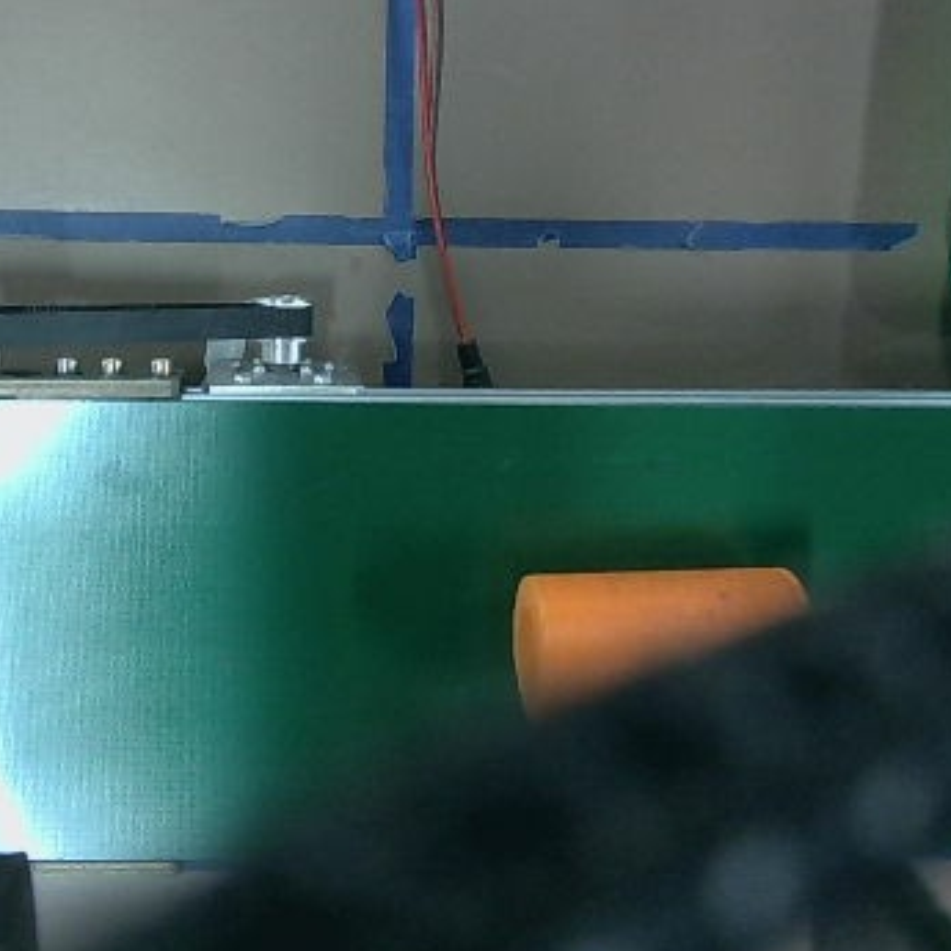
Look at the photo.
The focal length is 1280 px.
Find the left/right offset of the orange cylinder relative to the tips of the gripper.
Right by 67 mm.
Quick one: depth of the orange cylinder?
About 376 mm.
